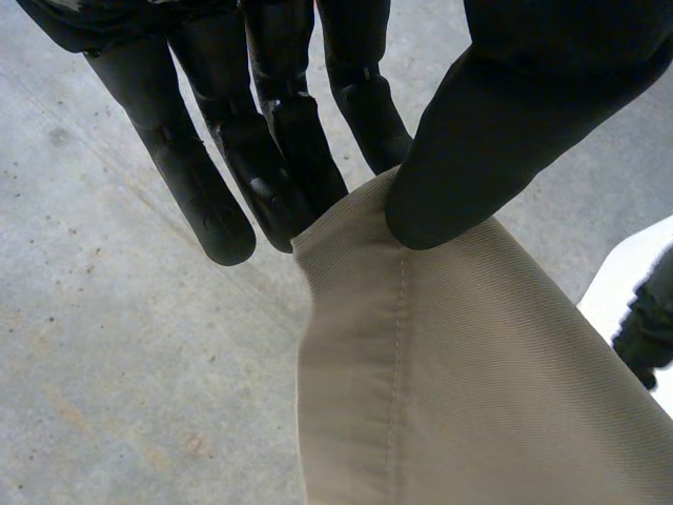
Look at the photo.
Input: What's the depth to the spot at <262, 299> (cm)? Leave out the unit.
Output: 79.0
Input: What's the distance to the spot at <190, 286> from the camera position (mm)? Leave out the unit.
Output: 775
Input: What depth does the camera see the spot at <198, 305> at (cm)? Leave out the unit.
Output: 76.5
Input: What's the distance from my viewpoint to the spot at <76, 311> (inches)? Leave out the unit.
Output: 28.6
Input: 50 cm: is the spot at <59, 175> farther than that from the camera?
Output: Yes
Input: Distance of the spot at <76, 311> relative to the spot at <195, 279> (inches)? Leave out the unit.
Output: 8.2
